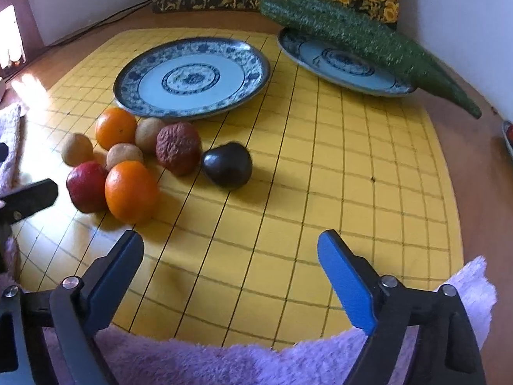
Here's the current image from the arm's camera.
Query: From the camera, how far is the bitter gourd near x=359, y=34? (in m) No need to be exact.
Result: The bitter gourd near x=359, y=34 lies at roughly 0.20 m from the camera.
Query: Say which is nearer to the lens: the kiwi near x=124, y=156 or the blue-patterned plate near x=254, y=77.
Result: Checking the kiwi near x=124, y=156 against the blue-patterned plate near x=254, y=77, the one with less depth is the kiwi.
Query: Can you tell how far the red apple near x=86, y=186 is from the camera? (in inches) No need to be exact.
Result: In this image, the depth of the red apple near x=86, y=186 is roughly 5 in.
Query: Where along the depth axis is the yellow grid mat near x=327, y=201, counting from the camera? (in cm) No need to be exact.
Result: Along the camera's viewing axis, the yellow grid mat near x=327, y=201 is 14 cm out.
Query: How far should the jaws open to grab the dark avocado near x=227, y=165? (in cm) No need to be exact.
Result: The real-world width of the dark avocado near x=227, y=165 is close to 3 cm.
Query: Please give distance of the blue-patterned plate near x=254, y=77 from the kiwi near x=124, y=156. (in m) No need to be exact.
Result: The kiwi near x=124, y=156 lies at a distance from the blue-patterned plate near x=254, y=77 of about 0.14 m.
